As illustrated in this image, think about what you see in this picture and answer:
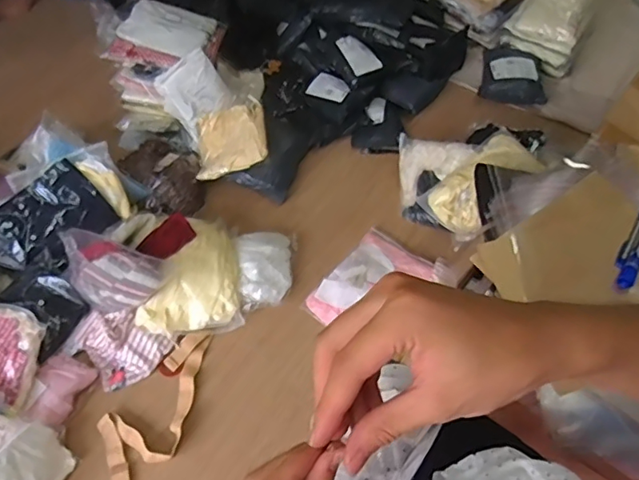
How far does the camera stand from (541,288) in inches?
27.68

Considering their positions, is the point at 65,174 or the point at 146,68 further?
the point at 146,68

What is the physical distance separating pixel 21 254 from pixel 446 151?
1.131 meters

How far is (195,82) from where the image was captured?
5.095ft

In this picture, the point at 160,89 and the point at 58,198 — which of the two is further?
the point at 160,89

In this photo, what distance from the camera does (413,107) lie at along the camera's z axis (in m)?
1.790

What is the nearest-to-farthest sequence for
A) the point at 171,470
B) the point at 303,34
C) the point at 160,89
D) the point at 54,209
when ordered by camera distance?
the point at 171,470 < the point at 54,209 < the point at 160,89 < the point at 303,34

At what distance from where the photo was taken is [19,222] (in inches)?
51.04

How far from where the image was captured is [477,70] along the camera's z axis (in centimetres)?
186.3

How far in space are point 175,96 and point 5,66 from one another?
35.51 inches

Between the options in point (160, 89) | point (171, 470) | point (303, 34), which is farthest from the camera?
point (303, 34)

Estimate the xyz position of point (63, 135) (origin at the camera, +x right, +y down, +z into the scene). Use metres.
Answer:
(-0.691, -0.281, 1.404)

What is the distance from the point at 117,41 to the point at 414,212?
101.5cm

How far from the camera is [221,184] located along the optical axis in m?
1.539

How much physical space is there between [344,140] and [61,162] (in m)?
0.811

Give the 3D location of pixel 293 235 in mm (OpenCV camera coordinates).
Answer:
(-73, -12, 1480)

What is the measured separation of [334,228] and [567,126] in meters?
0.884

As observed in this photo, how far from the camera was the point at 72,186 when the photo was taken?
135.2 centimetres

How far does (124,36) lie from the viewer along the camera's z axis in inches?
61.49

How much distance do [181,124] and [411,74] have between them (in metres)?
0.801

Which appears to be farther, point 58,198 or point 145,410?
point 58,198

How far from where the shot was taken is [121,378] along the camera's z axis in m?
1.200

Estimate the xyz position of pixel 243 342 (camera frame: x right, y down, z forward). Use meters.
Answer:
(-0.185, 0.249, 1.258)
